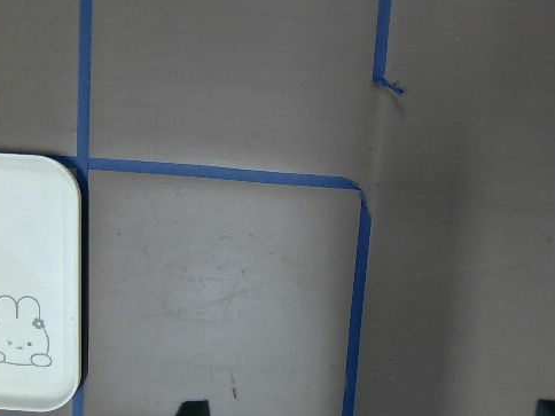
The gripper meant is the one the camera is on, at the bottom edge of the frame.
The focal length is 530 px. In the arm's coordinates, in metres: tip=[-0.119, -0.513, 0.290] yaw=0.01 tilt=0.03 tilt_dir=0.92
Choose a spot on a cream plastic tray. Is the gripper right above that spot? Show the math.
Cream plastic tray: at (24, 217)
Spot straight below the gripper: (347, 255)
Gap right in the picture ≈ -0.274 m
Gap up in the picture ≈ 0.040 m
Picture right, in the arm's axes = (cos(yaw), sin(yaw)) = (cos(0.01), sin(0.01)) = (1.000, 0.010)
Picture up, in the arm's axes = (-sin(yaw), cos(yaw)) = (-0.010, 1.000)
Move = gap right * picture right + gap up * picture up = -0.274 * (1.000, 0.010) + 0.040 * (-0.010, 1.000) = (-0.274, 0.037) m
New position = tip + move = (-0.119, -0.513) + (-0.274, 0.037) = (-0.393, -0.476) m
Distance to move = sqrt((-0.274)^2 + 0.037^2) = 0.276 m
Lined up (within 0.02 m)? 0.276 >= 0.02, so no
